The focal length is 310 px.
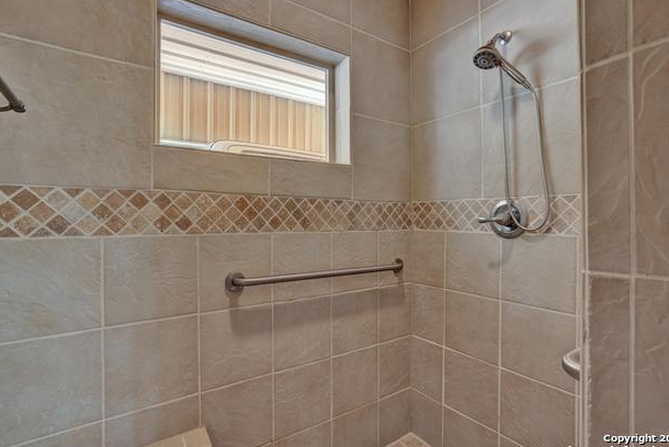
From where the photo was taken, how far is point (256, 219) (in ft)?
3.63

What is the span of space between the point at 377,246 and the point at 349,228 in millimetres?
175

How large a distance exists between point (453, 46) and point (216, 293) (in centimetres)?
137

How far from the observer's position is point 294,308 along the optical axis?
3.91 feet

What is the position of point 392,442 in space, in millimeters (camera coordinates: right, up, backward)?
(267, -1009, -1439)

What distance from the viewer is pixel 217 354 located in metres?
1.04

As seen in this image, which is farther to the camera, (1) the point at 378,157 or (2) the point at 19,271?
(1) the point at 378,157

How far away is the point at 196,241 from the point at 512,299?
1127 millimetres

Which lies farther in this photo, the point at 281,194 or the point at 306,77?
the point at 306,77

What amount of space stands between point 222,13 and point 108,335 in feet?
3.55

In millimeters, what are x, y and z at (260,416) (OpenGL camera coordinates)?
(-265, -694, -1125)

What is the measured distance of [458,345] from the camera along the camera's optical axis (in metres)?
1.31

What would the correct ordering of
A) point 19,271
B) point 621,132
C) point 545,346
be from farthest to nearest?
point 545,346 > point 19,271 > point 621,132

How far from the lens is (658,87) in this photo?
0.98 feet

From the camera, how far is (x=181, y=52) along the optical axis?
1126 millimetres

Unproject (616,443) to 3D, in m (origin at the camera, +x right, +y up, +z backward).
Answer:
(0.30, -0.24, -0.33)

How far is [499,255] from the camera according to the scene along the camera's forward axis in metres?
1.17

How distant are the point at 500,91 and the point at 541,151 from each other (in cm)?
28

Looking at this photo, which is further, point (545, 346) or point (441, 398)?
point (441, 398)

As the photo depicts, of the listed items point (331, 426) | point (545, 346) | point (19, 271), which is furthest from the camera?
point (331, 426)

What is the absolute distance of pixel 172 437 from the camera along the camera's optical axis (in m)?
0.97

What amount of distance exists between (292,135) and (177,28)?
1.77ft

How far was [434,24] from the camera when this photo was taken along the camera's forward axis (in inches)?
54.6
